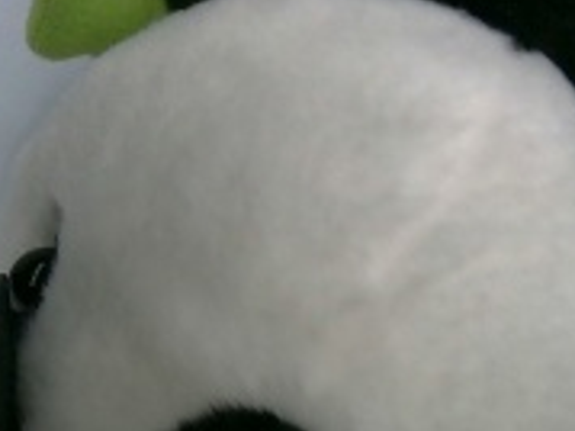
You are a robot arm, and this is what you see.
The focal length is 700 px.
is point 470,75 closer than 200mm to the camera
yep

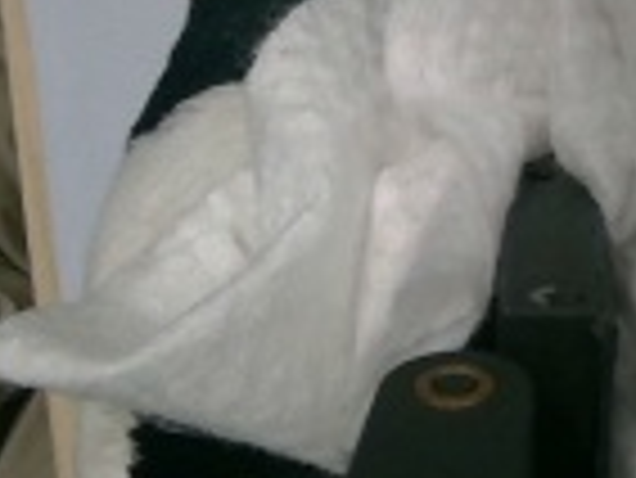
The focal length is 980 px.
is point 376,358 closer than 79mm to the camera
nope

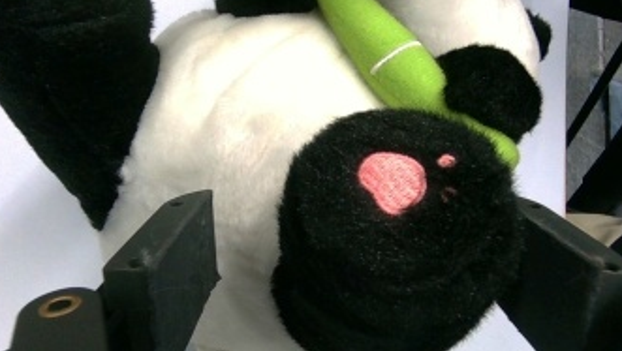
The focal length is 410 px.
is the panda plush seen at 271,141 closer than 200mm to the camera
yep

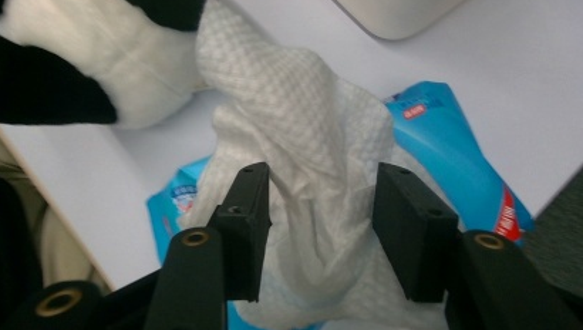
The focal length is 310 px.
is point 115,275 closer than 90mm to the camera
nope

